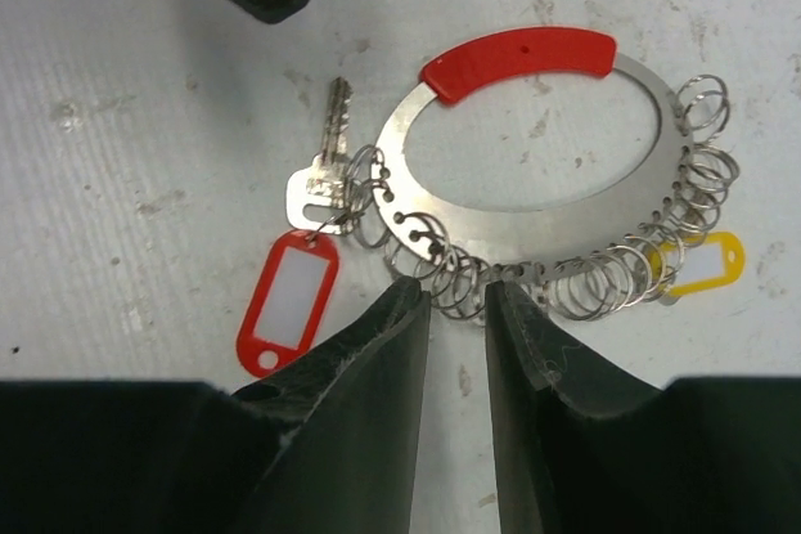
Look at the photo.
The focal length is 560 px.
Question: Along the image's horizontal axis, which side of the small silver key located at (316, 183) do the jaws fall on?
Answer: Right

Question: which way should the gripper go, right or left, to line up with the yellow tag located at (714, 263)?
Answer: Right

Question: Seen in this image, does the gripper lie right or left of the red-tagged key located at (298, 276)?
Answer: Right

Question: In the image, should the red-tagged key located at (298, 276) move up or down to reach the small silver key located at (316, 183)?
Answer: Up

